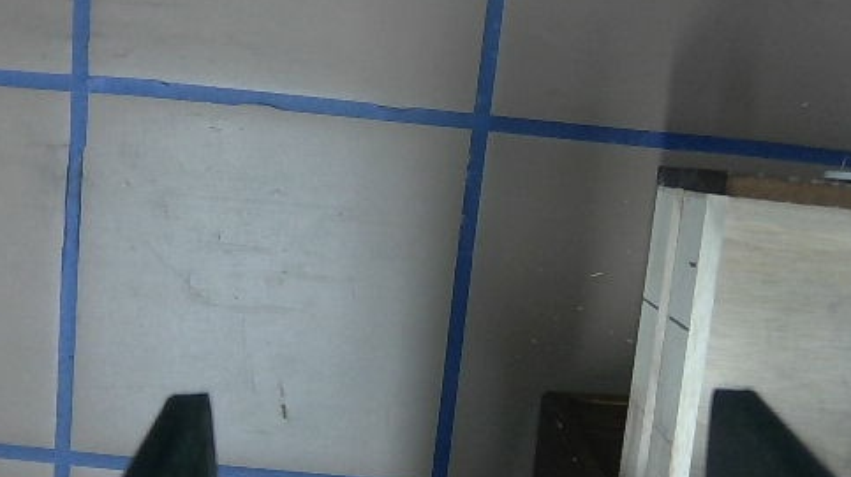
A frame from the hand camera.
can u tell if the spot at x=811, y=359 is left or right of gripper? To center on the spot at x=811, y=359, the arm must translate right.
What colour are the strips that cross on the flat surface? The strips are blue.
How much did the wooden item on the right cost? The photo can't tell me that.
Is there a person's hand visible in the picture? No, there isn't.
